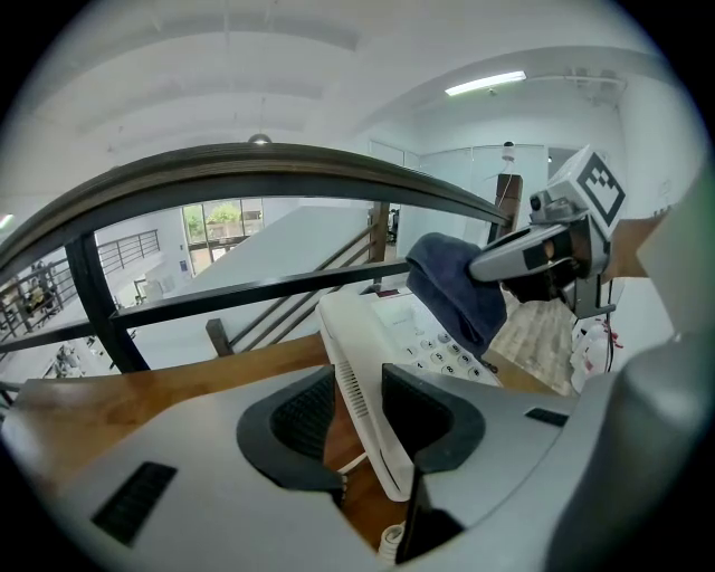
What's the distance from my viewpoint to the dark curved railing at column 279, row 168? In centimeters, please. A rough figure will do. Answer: 19 centimeters
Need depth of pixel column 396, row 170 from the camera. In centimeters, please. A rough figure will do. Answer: 29 centimeters
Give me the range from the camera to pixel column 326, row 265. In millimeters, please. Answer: 2142 millimeters
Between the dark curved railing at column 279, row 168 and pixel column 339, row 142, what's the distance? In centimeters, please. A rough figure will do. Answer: 397 centimeters
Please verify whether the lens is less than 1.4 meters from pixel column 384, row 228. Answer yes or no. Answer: No
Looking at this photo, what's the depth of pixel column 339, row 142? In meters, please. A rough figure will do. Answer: 2.93 meters
